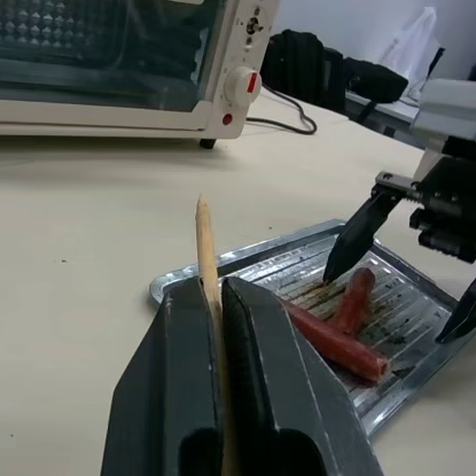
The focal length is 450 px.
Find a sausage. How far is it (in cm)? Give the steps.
Position in the image: (353, 310)
Edge pixels: (344, 295), (370, 308)
Size in pixels = √((370 - 344)² + (308 - 295)²) = 29 px
True size ≈ 1.8 cm
Distance = focal length × true size / size in pixels = 450 × 1.8 / 29 = 27.9 cm
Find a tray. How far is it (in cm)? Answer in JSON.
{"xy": [412, 310], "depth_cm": 31.2}
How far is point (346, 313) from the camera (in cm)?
27.3
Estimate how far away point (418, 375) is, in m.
0.25
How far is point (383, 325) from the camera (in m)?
0.29
